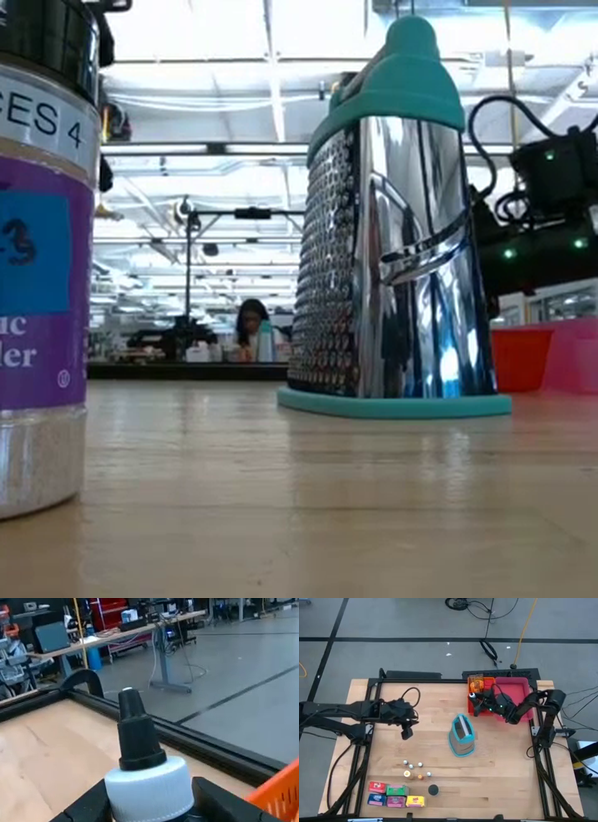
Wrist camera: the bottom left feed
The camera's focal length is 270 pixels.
1. Is the fingertip distance to the dark dropper bottle at pixel (150,809) shorter than 2 inches? Yes or no?
Yes
